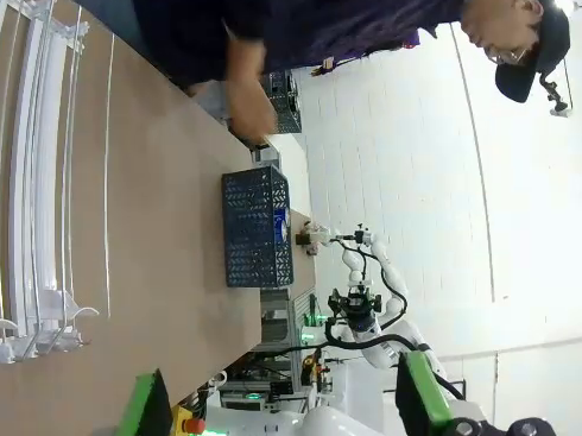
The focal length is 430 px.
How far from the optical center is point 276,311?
301.0 centimetres

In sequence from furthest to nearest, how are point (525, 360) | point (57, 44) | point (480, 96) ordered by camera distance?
point (480, 96)
point (525, 360)
point (57, 44)

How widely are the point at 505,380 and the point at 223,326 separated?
4.129 m

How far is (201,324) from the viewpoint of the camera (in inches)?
32.67

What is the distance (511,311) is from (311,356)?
237.5 cm

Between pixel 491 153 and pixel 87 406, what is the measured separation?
181.66 inches

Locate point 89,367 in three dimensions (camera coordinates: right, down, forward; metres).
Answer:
(-0.245, 0.179, 0.460)

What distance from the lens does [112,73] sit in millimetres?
574

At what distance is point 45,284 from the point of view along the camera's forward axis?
39.8 cm

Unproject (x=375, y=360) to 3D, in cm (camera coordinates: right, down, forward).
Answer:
(25.4, 41.7, 120.3)

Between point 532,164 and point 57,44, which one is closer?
point 57,44

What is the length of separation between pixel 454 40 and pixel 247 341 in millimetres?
4532

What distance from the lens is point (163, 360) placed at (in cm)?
65.1

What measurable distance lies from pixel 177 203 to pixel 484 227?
411.1 centimetres

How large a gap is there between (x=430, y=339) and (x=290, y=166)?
2438 mm

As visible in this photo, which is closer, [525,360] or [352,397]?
[352,397]

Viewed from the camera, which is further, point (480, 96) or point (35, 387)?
point (480, 96)

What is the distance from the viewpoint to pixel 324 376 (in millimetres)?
3034

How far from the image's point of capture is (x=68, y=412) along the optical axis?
0.404 m

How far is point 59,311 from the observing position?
0.366 meters

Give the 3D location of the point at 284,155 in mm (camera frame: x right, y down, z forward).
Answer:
(-45, -458, 3088)

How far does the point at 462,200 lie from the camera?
4.329 meters

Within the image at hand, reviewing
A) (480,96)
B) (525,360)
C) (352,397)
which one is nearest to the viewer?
(352,397)
